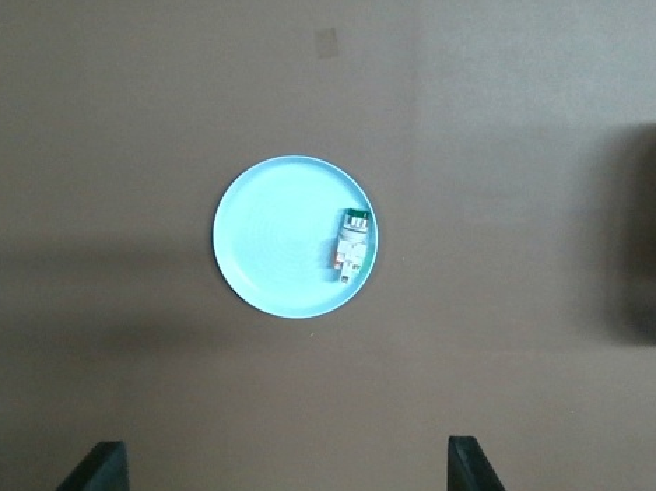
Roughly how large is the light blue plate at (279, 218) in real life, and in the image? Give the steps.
Physical span ≈ 18.6 cm
Edge pixels: (213, 236), (376, 236)
Apparent span = 376 − 213 = 163 px
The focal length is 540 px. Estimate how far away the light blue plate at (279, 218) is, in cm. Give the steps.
Distance from the camera = focal length × physical span ÷ apparent span = 540 × 18.6 ÷ 163 = 61.6 cm
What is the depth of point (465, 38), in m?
0.579
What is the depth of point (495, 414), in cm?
65.8
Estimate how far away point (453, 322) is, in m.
0.638
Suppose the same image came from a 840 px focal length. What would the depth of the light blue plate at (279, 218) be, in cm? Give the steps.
Distance from the camera = focal length × physical span ÷ apparent span = 840 × 18.6 ÷ 163 = 95.9 cm
